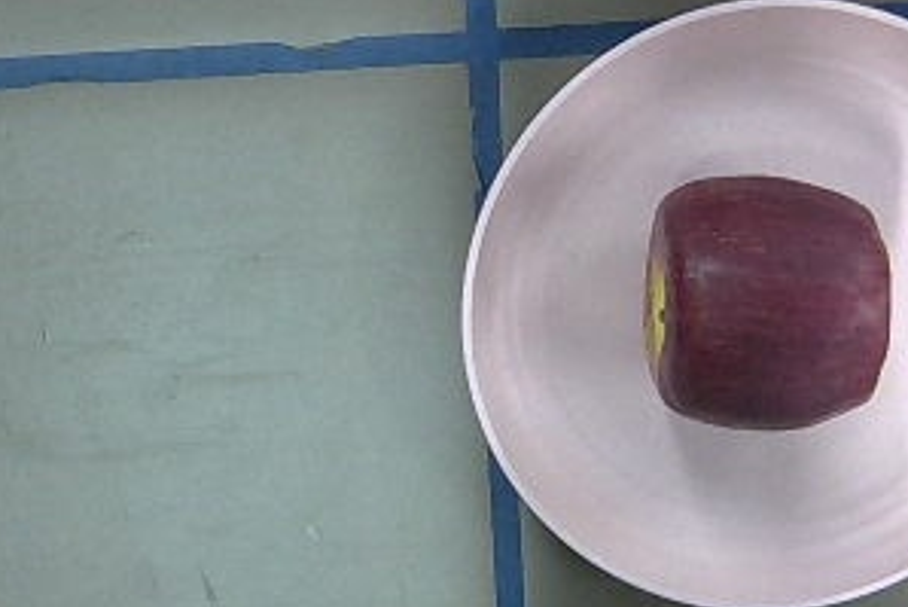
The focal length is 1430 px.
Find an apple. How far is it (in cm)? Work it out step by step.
Position in the image: (763, 266)
Edge pixels: (767, 178), (767, 428)
Span in the image = 428 - 178 = 250 px
Actual span ≈ 7.2 cm
Depth = focal length · actual span / span in the image = 1430 · 7.2 / 250 = 41.2 cm
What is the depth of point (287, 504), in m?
0.492
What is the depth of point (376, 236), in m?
0.471
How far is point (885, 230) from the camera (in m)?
0.468
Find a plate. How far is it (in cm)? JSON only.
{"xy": [830, 96], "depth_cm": 45.5}
